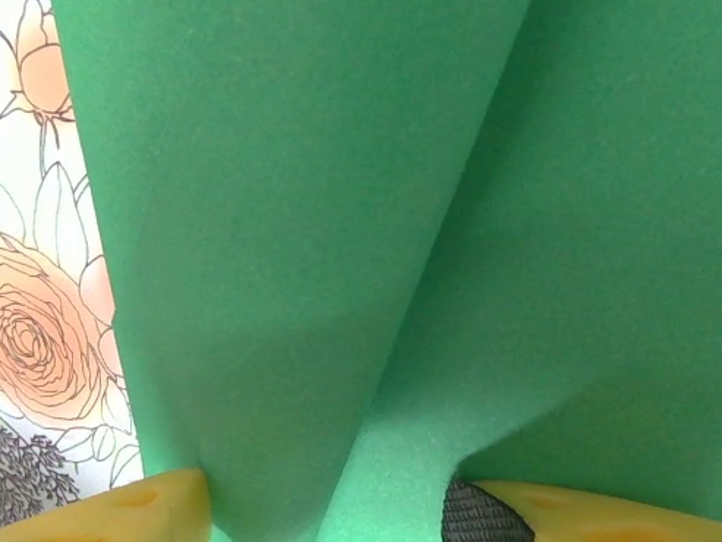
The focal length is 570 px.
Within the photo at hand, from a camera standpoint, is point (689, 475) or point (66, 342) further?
point (66, 342)

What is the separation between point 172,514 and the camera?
0.240ft

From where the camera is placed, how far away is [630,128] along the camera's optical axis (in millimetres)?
60

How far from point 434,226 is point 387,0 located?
2.6 centimetres

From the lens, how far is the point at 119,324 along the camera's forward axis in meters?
0.091

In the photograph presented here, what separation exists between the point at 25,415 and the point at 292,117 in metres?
0.084

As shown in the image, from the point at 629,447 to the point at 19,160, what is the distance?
0.096 metres

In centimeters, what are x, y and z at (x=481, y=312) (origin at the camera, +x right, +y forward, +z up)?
(1.5, 7.2, -0.5)

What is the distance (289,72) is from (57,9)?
0.034 meters

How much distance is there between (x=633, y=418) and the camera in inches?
2.82

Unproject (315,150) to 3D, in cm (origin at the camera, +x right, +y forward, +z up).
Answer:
(-0.5, 6.8, 1.4)

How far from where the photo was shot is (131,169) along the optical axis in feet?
0.255

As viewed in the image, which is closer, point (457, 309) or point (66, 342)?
point (457, 309)

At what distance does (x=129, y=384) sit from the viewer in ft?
0.311

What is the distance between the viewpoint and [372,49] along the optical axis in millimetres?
63

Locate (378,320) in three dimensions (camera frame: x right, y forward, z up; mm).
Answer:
(2, 77, -7)

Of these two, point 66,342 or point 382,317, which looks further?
point 66,342

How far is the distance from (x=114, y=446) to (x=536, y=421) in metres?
0.074

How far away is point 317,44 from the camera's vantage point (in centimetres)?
6.4

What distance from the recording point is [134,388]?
9.4 cm
